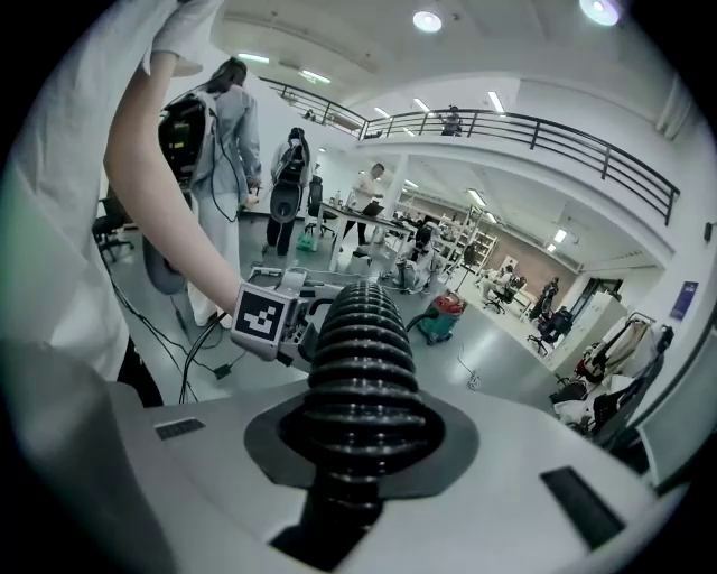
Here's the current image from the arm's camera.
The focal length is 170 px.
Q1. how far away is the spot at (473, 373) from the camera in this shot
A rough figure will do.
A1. roughly 4ft

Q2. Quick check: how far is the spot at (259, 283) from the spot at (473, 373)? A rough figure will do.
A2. roughly 7ft

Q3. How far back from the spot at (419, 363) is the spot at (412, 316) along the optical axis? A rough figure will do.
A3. roughly 2ft

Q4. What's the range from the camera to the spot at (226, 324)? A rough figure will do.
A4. roughly 3ft

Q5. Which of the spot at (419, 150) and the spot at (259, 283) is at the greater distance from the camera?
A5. the spot at (419, 150)

